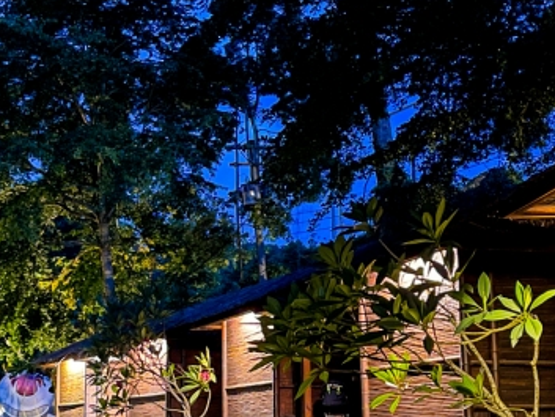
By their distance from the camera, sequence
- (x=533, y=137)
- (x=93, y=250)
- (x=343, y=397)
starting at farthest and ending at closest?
1. (x=93, y=250)
2. (x=343, y=397)
3. (x=533, y=137)

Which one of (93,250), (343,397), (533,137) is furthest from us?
(93,250)

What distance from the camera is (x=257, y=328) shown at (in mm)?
16846

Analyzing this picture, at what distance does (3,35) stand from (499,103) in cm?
632

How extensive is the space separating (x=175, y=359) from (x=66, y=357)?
5995mm

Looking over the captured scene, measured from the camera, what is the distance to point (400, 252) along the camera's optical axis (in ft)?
36.1

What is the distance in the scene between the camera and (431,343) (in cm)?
808

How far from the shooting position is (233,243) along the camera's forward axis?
3004 cm

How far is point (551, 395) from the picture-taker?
1186cm

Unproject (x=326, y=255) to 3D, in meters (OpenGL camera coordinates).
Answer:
(0.47, -0.47, -8.49)

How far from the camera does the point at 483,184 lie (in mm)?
18482

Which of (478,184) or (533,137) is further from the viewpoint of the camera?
(478,184)

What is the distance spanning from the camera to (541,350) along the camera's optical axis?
467 inches

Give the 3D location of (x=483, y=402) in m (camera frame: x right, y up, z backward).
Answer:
(2.03, -1.94, -8.65)

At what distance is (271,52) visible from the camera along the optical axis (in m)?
16.5

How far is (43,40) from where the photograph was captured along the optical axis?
19165mm

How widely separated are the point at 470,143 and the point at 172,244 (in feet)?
57.8

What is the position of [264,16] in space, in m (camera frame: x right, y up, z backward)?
(-0.21, 2.83, -12.80)

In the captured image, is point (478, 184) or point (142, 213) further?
point (142, 213)

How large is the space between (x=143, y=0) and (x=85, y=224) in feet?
25.1

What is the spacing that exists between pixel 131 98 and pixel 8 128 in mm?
12496

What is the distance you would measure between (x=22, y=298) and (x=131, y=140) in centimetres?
734
